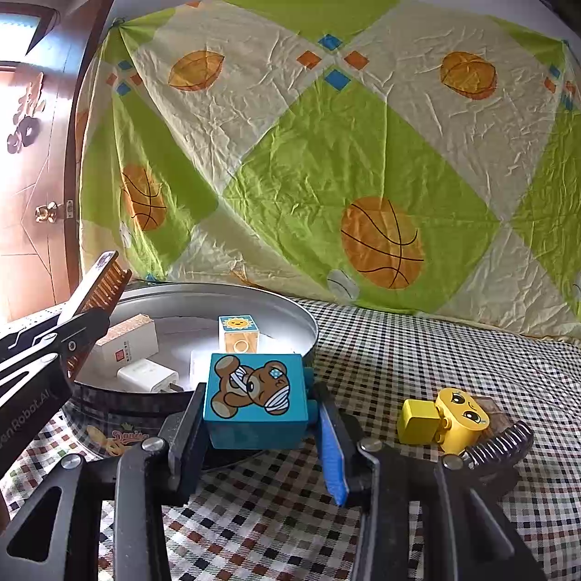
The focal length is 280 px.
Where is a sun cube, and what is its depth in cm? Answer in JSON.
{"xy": [238, 334], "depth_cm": 24.6}
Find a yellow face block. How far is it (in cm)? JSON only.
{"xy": [459, 419], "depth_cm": 17.0}
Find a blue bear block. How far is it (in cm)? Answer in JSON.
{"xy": [256, 396], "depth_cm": 10.0}
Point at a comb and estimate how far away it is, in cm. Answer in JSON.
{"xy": [104, 281], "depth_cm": 16.0}
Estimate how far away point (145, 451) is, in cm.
7.1
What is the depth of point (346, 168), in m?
0.42
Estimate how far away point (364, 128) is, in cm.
38.2
